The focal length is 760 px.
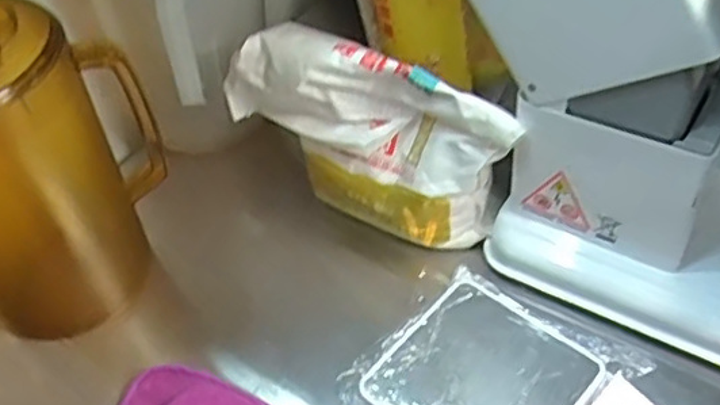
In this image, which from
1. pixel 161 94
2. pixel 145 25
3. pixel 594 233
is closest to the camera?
pixel 594 233

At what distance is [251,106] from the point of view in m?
0.77

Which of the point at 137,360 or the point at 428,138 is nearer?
the point at 428,138

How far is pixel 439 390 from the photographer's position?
606 mm

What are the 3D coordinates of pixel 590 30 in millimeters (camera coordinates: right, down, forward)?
(173, -129, 574)

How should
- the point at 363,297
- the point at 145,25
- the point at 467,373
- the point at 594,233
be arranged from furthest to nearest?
the point at 363,297 > the point at 145,25 > the point at 594,233 > the point at 467,373

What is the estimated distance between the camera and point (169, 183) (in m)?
1.06

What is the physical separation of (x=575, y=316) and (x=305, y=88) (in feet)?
1.09

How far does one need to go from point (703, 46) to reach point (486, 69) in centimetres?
31.8

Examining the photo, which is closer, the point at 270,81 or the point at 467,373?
the point at 467,373

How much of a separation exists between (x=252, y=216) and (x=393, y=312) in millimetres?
240

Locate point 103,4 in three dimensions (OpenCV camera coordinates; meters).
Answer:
(-0.264, -0.204, 0.784)

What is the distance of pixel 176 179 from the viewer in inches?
41.50

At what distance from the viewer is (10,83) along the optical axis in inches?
23.41

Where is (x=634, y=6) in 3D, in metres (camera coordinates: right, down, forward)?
(0.193, -0.138, 0.538)

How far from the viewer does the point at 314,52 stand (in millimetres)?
698

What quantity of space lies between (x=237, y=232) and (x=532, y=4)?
623 mm

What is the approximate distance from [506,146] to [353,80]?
0.502 ft

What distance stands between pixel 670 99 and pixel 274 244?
2.101ft

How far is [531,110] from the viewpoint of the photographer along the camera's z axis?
0.64m

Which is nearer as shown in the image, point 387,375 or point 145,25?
point 387,375

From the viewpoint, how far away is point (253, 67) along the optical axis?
2.387 feet

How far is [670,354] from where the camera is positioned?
684 millimetres
